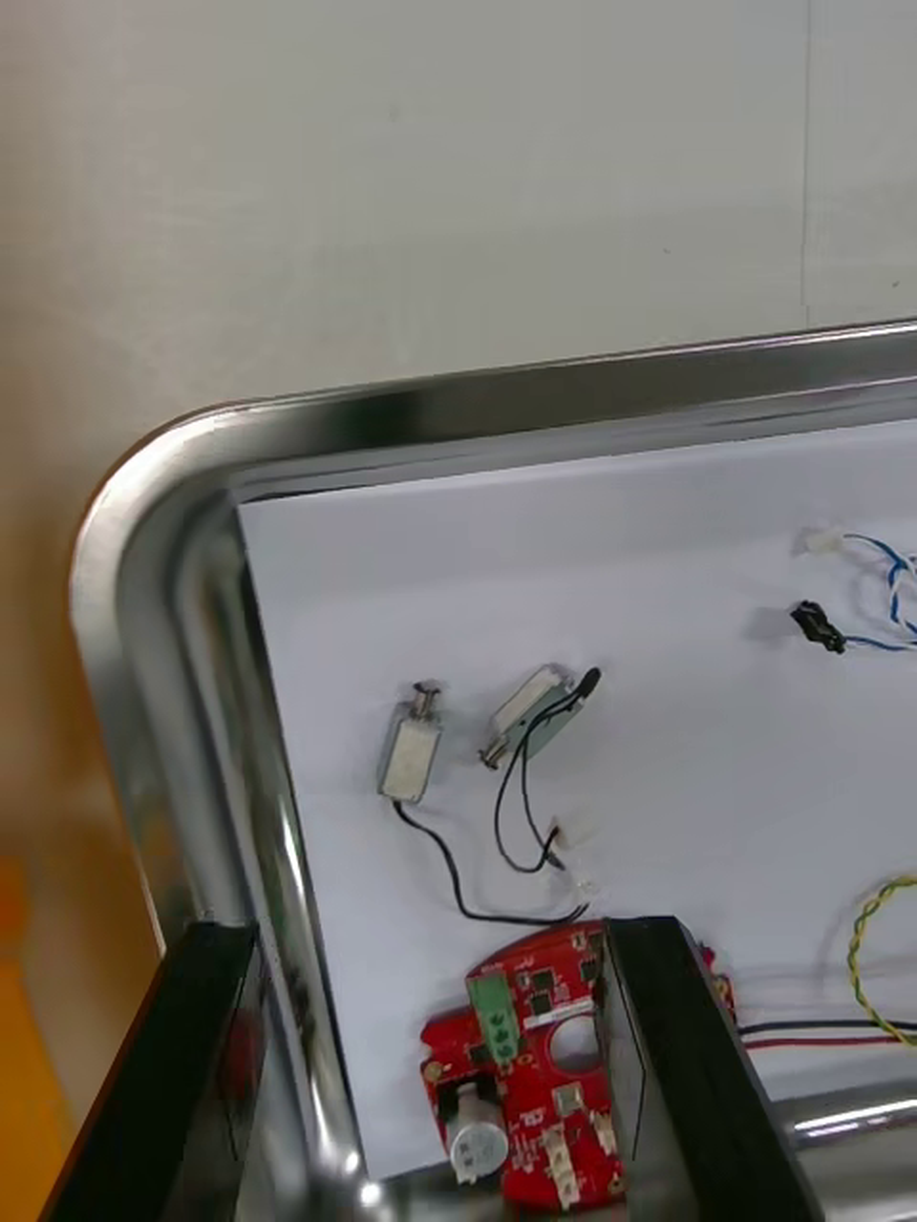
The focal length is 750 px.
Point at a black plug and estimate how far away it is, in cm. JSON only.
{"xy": [812, 621], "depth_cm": 18.3}
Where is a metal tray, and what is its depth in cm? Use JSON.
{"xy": [163, 613], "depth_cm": 15.7}
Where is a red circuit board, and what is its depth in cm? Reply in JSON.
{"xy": [558, 1135], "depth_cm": 21.3}
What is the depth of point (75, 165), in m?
0.149
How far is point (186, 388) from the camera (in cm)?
16.2
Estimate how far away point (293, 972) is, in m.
0.199
